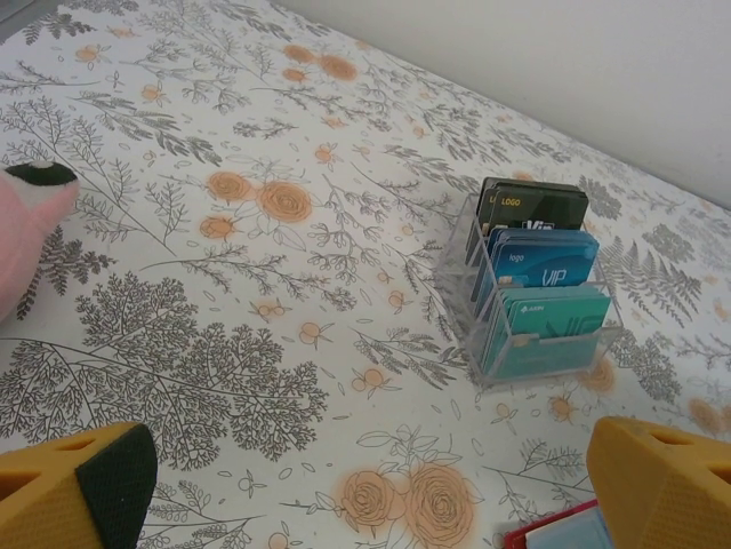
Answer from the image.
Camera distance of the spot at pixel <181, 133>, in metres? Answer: 0.332 metres
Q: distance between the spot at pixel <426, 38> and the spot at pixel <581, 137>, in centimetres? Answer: 25.3 centimetres
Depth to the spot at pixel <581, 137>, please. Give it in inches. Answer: 24.1 inches
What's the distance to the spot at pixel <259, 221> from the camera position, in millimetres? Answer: 311 millimetres
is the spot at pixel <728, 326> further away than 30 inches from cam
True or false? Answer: False
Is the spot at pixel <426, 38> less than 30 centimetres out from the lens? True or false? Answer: False
